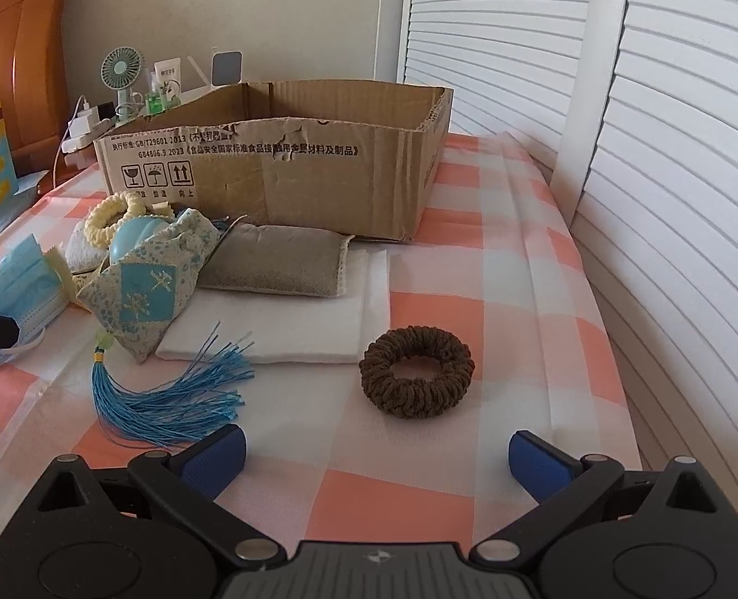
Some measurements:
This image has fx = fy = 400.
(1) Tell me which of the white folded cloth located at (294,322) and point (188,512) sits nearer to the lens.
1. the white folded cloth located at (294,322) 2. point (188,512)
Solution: 2. point (188,512)
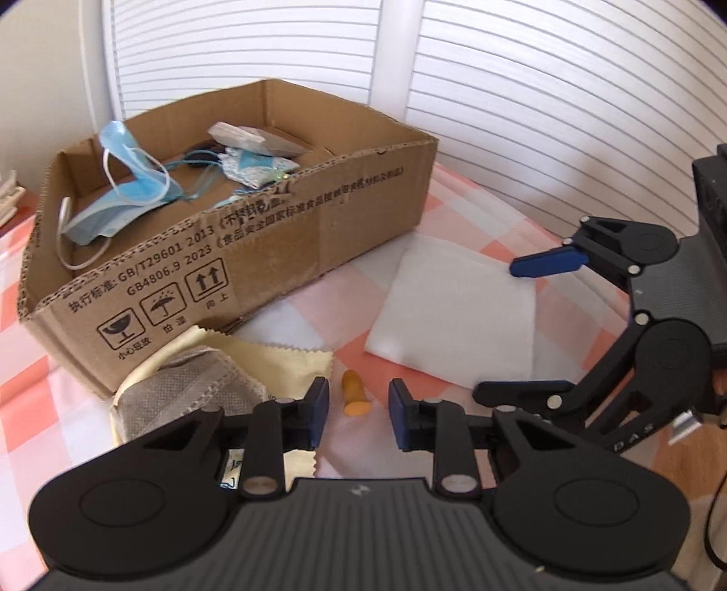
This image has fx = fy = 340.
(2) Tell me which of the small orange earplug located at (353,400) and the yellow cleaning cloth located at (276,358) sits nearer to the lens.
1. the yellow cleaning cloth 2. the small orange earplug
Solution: 2. the small orange earplug
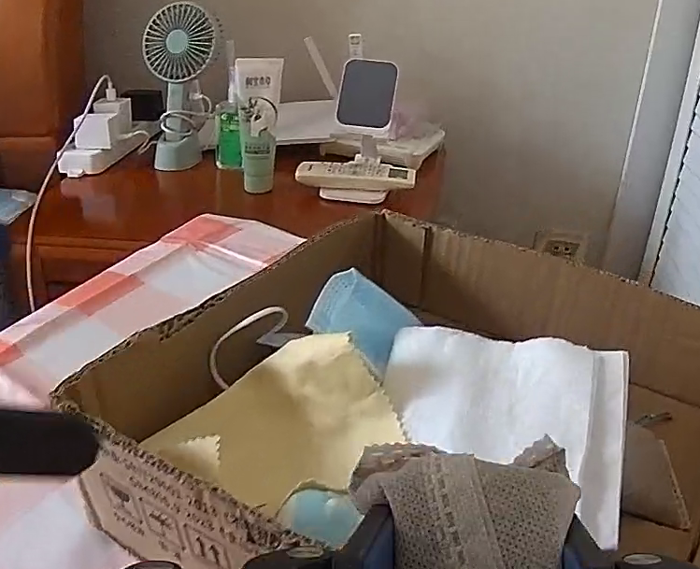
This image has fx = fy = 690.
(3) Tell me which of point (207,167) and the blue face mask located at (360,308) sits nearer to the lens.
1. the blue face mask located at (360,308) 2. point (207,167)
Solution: 1. the blue face mask located at (360,308)
